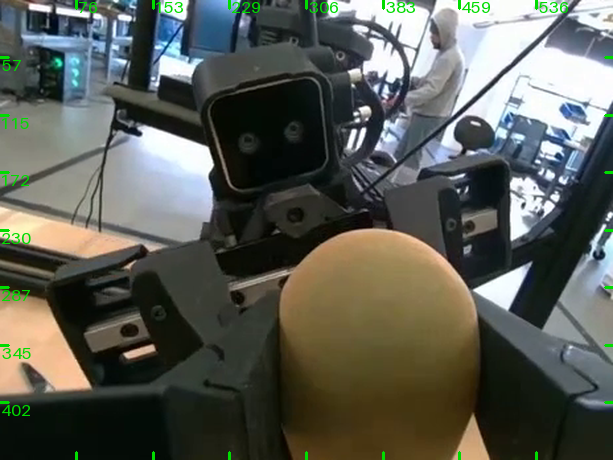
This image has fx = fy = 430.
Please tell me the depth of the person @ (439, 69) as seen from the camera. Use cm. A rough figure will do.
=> 332 centimeters
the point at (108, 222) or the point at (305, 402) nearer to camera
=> the point at (305, 402)
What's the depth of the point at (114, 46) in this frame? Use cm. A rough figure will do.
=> 514 centimeters
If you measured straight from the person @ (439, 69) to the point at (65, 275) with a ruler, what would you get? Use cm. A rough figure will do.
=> 360 centimeters
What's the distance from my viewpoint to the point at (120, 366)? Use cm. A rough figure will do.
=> 16 centimeters
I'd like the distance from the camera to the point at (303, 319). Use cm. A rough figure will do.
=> 8 centimeters
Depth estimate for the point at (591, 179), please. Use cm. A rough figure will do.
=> 43 centimeters
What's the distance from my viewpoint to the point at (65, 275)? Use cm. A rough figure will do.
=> 15 centimeters
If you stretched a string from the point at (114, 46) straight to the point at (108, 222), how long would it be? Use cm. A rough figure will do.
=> 357 centimeters
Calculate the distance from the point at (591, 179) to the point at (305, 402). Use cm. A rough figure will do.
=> 47 centimeters
